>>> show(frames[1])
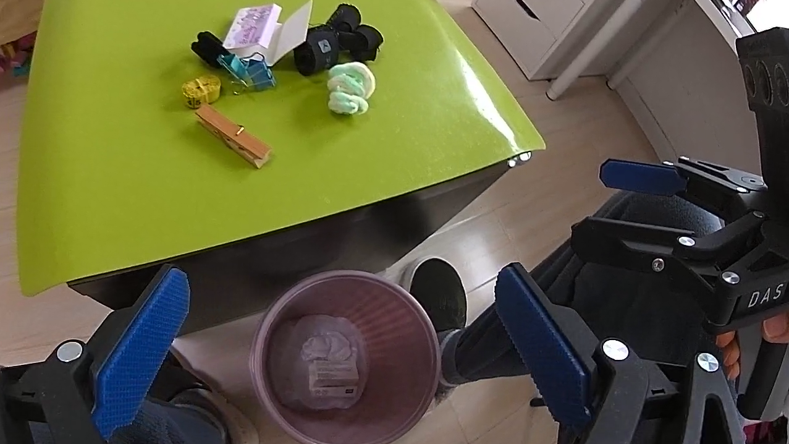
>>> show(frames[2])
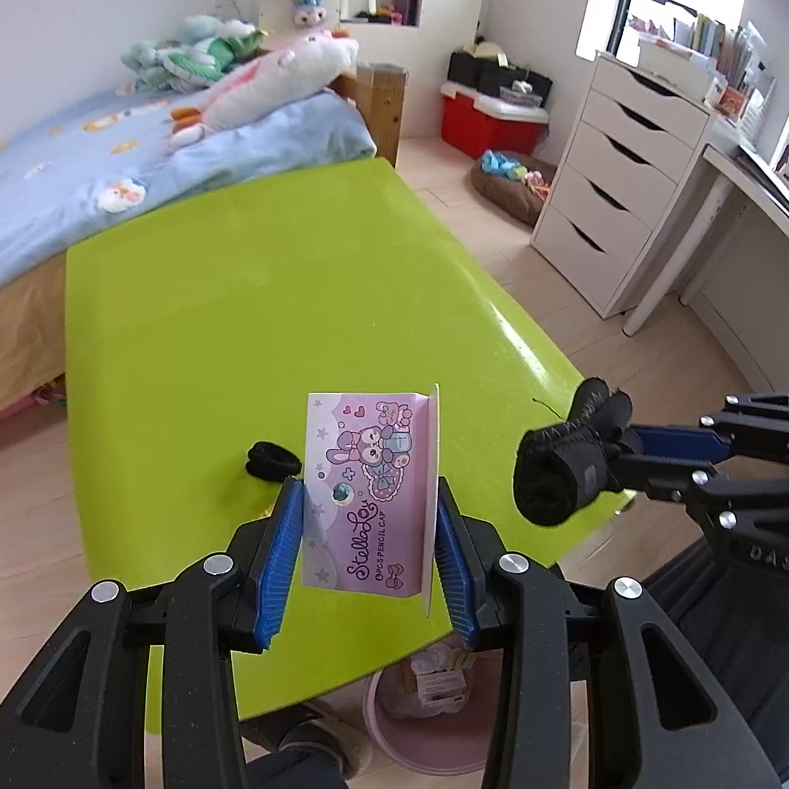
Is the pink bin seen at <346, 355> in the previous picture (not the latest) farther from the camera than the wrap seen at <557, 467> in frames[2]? yes
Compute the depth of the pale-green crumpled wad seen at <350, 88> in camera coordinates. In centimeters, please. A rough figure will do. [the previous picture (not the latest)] approx. 28 centimeters
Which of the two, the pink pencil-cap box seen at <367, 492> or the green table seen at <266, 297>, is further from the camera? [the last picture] the green table
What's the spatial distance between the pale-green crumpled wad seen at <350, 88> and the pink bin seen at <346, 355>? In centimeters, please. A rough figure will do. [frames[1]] approx. 42 centimeters
